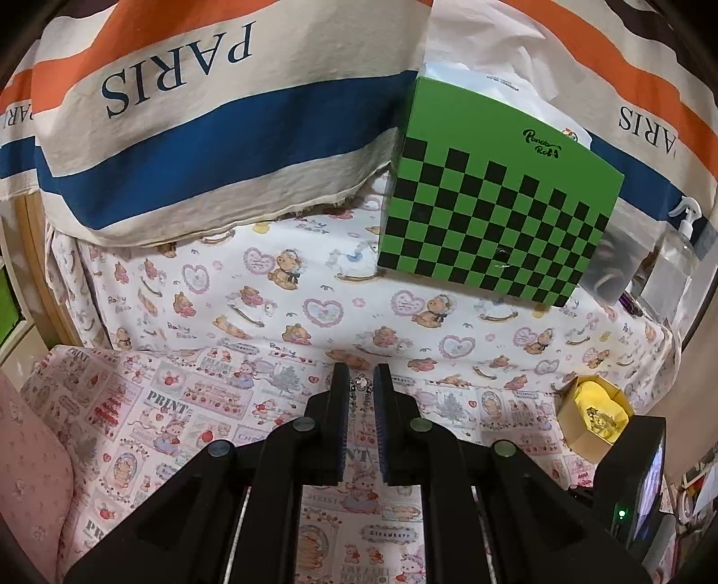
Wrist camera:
Subtracting the depth of point (403, 203) from that of point (582, 401) gives 78 mm.
Subtracting the depth of point (570, 151) from that of point (391, 356) gives 154 mm.
Subtracting the depth of point (203, 116) from that of point (381, 357) gives 135 mm.
The range from the camera to point (282, 147) is 174 mm.
